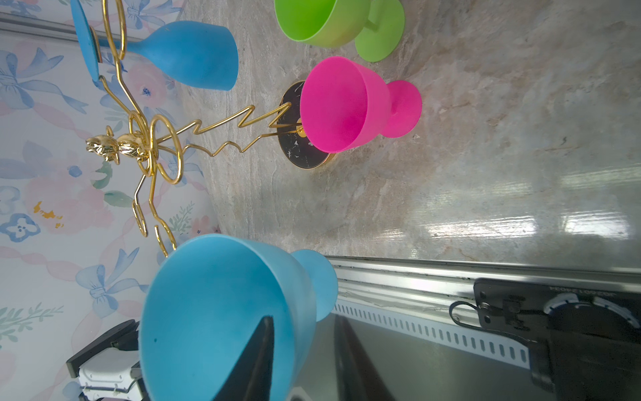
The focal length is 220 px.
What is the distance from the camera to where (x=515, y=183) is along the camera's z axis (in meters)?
0.272

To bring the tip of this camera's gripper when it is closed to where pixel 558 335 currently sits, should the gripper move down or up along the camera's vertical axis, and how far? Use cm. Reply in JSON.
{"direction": "down", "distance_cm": 5.7}

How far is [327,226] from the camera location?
0.489m

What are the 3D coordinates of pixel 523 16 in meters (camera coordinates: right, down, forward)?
(0.229, -0.180, 0.236)

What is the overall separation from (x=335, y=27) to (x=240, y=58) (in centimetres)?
40.7

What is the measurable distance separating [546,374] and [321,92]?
31.3 centimetres

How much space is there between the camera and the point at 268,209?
24.30 inches

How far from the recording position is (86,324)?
60.5cm

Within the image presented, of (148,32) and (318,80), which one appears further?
(148,32)

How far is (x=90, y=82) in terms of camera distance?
0.680 metres

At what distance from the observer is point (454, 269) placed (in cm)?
33.8

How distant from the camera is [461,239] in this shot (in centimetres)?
32.5

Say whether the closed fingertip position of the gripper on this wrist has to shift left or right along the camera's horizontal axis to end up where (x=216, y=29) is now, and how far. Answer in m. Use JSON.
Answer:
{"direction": "left", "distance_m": 0.130}

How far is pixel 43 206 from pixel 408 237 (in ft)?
2.854

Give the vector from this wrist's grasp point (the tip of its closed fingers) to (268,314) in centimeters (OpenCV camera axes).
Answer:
(-2.7, 2.3, 6.0)

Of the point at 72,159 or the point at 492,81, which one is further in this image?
the point at 72,159

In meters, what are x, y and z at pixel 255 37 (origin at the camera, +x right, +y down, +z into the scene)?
(-0.112, -0.334, 0.494)

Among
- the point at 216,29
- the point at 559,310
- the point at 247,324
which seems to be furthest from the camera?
the point at 216,29

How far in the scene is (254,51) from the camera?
1.655 feet

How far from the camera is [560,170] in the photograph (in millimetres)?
245

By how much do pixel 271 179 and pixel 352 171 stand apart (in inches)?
9.39

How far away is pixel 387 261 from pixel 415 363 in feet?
0.605

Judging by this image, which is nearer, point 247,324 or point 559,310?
point 247,324

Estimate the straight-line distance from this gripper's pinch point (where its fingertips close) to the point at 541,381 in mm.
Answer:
242

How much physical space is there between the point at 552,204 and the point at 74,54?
1124mm

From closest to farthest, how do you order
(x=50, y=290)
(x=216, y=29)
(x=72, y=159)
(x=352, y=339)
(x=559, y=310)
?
1. (x=352, y=339)
2. (x=559, y=310)
3. (x=216, y=29)
4. (x=50, y=290)
5. (x=72, y=159)

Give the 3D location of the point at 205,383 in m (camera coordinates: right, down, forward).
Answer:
(-0.057, 0.096, 0.127)
